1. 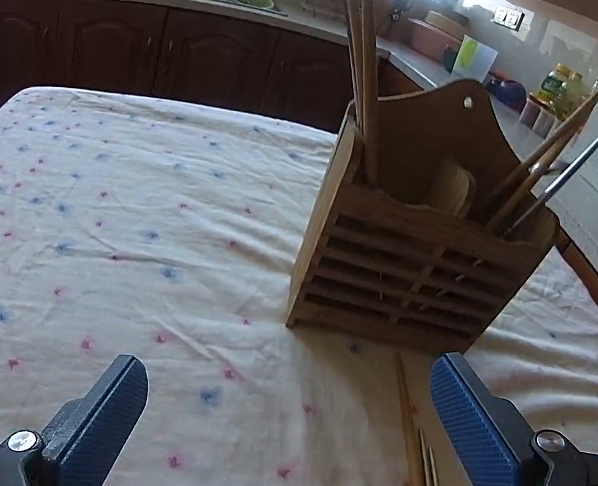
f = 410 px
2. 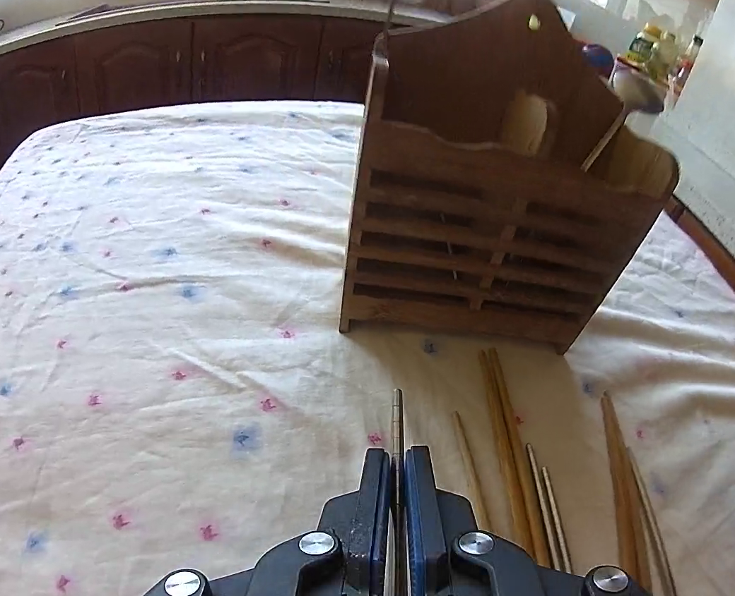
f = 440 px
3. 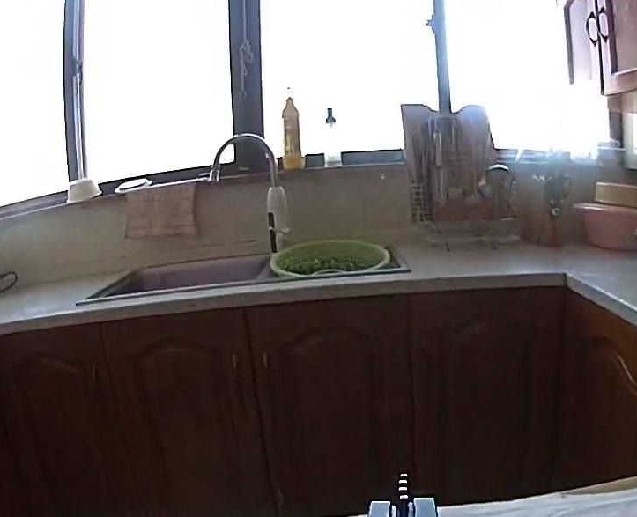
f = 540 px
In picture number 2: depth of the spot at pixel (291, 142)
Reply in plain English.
The depth is 38.8 centimetres.
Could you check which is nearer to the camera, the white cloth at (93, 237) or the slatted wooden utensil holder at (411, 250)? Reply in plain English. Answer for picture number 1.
The slatted wooden utensil holder.
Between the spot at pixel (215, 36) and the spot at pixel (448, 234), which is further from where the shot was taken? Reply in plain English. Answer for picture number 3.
The spot at pixel (215, 36) sits farther back.
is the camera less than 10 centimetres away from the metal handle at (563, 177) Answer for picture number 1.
no
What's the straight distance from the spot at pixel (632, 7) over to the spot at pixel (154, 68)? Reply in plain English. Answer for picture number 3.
Estimated: 152.9 centimetres.
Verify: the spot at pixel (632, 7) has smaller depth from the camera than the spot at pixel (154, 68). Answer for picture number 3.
yes
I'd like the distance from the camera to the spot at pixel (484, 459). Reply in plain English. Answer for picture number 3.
Somewhere near 120.4 centimetres.
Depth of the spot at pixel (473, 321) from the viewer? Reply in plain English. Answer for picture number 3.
Close to 115.7 centimetres.
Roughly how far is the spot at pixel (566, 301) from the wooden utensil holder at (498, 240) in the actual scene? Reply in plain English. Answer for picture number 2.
Estimated: 6.2 centimetres.
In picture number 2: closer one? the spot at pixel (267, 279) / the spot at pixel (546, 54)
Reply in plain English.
The spot at pixel (546, 54), it seems.
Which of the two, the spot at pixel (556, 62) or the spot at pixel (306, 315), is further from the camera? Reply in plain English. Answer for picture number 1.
The spot at pixel (556, 62) is further.
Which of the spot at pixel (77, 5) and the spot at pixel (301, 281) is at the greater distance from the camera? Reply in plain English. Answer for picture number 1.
The more distant is the spot at pixel (77, 5).
